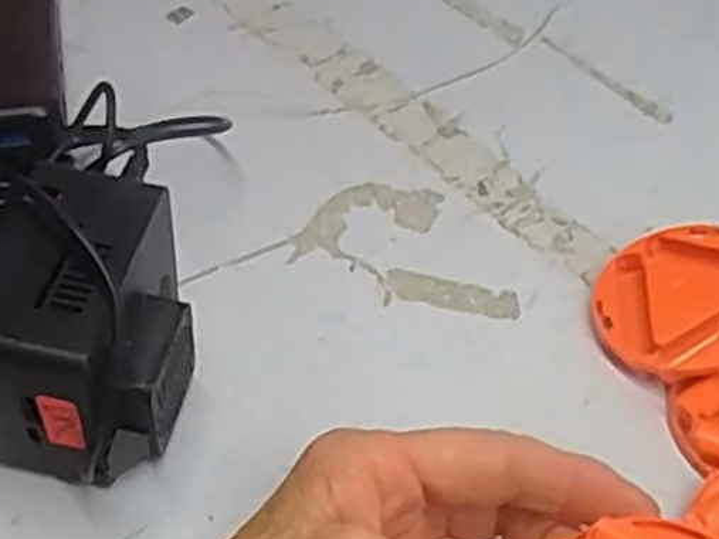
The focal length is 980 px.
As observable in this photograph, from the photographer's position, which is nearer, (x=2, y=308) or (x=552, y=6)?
(x=2, y=308)

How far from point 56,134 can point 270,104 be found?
106mm

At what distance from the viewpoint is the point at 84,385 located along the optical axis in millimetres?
271

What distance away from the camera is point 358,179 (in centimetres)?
41.8

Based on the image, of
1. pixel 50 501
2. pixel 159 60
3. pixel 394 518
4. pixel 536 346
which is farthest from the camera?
pixel 159 60

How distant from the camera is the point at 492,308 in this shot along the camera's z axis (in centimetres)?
37.9

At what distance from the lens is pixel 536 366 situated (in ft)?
1.19

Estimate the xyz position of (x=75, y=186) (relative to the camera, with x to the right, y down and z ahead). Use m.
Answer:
(-0.089, -0.026, 0.304)

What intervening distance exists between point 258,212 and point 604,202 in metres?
0.14

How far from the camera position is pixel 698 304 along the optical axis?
36.0 centimetres

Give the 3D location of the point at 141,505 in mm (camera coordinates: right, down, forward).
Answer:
(-72, 78, 312)

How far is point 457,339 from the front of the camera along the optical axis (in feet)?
1.21

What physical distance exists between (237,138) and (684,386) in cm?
20.6

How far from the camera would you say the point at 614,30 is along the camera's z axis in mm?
494

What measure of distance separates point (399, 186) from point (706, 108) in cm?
15.2

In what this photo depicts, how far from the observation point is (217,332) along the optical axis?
363mm

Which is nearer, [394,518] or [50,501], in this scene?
[394,518]

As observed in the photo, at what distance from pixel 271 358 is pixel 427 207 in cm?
10.0

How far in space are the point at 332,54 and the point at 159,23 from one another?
8.8 centimetres

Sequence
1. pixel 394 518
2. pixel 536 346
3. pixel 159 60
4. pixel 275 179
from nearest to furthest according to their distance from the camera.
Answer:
pixel 394 518 → pixel 536 346 → pixel 275 179 → pixel 159 60

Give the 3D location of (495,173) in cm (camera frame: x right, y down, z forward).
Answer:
(5.7, -4.0, 42.5)

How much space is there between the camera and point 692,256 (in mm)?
376

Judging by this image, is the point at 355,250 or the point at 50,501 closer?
the point at 50,501
